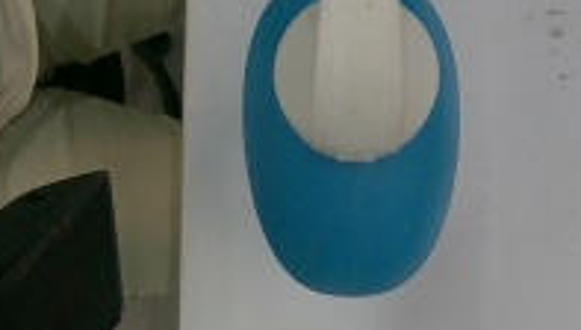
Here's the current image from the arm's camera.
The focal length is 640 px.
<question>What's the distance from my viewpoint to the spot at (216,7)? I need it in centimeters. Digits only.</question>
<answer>31.7</answer>
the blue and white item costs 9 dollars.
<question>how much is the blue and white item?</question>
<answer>9 dollars</answer>
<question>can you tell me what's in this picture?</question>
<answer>a blue and white rounded object shown against a plain pale surface, with some cream-colored material and dark shapes off to the left.</answer>
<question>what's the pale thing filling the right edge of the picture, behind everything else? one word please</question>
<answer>surface</answer>
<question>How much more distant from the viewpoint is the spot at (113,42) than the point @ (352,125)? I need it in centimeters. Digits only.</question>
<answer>38.9</answer>
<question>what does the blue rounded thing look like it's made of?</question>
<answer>smooth plastic, it seems</answer>
